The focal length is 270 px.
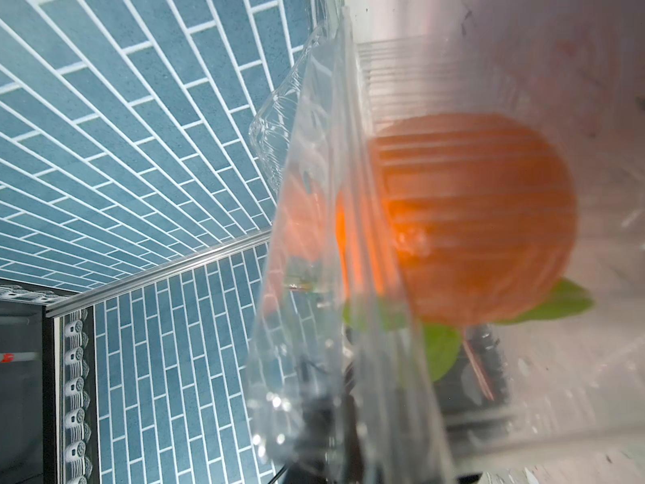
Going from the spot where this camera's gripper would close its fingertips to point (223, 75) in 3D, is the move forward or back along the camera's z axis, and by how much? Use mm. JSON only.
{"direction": "forward", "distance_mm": 318}

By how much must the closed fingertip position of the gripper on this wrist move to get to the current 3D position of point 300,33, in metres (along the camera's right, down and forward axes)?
(-0.033, -0.331, 0.303)

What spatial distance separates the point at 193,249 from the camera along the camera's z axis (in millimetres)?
842

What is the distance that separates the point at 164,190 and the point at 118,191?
7.8 centimetres

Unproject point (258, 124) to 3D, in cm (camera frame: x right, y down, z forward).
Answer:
(-11.2, -19.3, 49.0)

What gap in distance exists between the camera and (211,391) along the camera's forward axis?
761 millimetres

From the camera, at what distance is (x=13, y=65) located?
32.1cm

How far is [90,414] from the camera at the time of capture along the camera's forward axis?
2.532 feet

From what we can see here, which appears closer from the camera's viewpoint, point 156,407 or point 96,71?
point 96,71

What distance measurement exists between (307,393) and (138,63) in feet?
1.468

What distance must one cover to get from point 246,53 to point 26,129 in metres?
0.317

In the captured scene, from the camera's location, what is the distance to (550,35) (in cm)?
9.1

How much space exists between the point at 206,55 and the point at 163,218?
40.4cm

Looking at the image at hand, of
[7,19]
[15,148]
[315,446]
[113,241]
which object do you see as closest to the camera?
[315,446]

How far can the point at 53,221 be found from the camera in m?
0.554

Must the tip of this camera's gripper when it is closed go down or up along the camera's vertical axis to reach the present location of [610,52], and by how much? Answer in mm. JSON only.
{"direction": "up", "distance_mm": 103}

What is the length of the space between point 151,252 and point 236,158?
418 millimetres

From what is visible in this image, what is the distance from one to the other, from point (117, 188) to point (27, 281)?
1.420 ft

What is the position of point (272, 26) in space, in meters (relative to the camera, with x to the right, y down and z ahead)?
(-0.067, -0.271, 0.376)

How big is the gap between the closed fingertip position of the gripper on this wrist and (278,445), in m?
0.091

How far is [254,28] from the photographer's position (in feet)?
1.220

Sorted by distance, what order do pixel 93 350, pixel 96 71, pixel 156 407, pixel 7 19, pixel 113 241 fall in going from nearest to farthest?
pixel 7 19 → pixel 96 71 → pixel 113 241 → pixel 156 407 → pixel 93 350

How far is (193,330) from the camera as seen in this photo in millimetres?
818

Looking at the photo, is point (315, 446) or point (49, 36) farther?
point (49, 36)

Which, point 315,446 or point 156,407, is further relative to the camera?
point 156,407

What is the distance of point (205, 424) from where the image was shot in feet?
2.418

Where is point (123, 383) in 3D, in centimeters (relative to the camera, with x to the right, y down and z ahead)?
(-57.7, 38.4, 78.9)
